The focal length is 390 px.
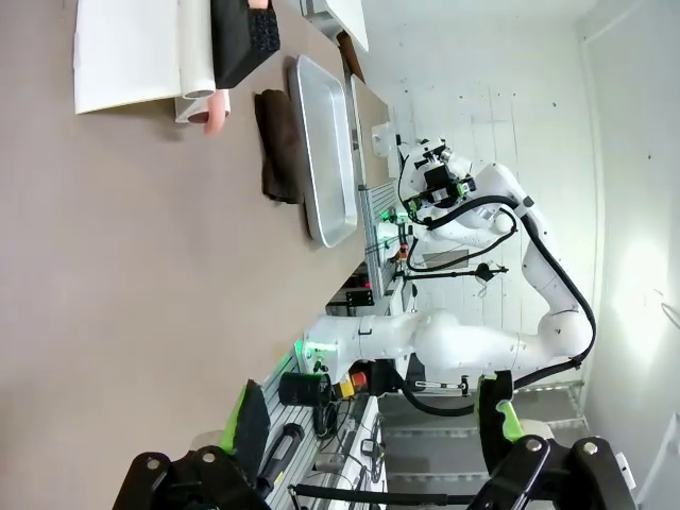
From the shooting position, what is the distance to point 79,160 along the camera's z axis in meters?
0.235

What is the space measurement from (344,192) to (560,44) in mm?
3452

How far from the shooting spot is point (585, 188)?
10.222ft

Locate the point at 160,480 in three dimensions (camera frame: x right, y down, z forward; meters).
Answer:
(-0.043, 0.052, 0.075)

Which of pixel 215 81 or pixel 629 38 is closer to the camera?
pixel 215 81

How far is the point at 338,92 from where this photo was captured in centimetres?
85.6

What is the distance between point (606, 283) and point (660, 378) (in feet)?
4.203

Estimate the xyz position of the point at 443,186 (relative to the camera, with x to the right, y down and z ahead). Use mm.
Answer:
(220, -159, 793)

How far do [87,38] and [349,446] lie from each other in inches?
43.33

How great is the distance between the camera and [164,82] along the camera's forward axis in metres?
0.249

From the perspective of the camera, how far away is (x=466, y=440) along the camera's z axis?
329.5 centimetres

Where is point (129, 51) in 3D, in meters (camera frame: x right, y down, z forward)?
(-0.161, -0.160, 0.233)

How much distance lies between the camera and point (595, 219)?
3.135 meters

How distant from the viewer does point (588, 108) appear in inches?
115.33

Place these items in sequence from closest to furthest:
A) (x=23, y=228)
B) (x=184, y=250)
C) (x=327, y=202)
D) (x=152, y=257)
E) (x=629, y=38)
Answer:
(x=23, y=228) → (x=152, y=257) → (x=184, y=250) → (x=327, y=202) → (x=629, y=38)

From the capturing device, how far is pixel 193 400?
1.154 feet

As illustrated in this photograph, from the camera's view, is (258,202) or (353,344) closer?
(258,202)

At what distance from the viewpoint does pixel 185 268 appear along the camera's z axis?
359mm

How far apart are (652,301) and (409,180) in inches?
101.28

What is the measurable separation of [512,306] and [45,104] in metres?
3.852

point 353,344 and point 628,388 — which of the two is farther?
point 628,388

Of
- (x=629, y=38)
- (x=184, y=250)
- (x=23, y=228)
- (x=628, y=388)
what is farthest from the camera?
(x=628, y=388)

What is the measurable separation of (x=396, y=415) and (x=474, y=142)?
9.475 feet
